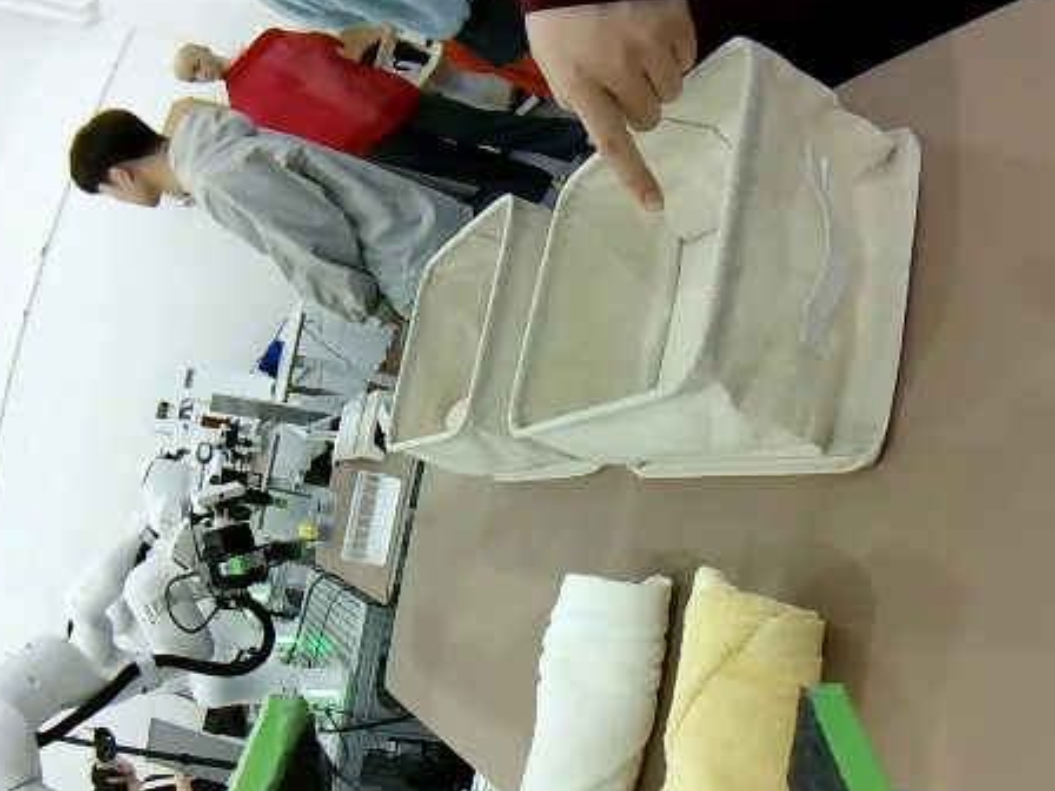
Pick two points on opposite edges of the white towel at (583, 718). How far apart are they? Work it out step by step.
Real size ≈ 8.2 cm
Endpoints: (536, 710), (652, 730)
Size in the image = √((652 - 536)² + (730 - 710)²) = 118 px
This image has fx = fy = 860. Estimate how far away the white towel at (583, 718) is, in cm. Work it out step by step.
Depth = focal length · real size / size in the image = 860 · 8.2 / 118 = 59.8 cm
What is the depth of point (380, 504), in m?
2.084
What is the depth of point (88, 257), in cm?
451.1
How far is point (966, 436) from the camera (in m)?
0.405
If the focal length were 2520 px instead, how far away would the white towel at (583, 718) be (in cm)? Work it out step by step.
Depth = focal length · real size / size in the image = 2520 · 8.2 / 118 = 175.1 cm
